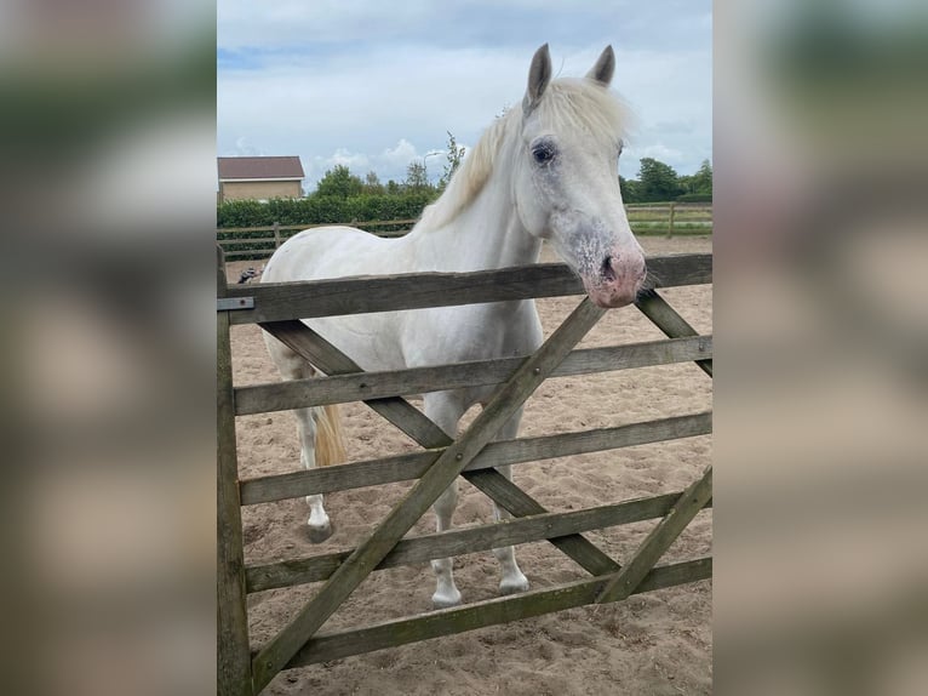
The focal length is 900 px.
Measured across, the wooden plank near (440, 290) comes to 0.09m.
In camera coordinates, the wooden plank near (440, 290) has a depth of 2.68m.
The distance between the camera and the white horse comes out to 3.17m.
Measured end to end, the diagonal gate brace near (436, 439) is approximately 1.31m.
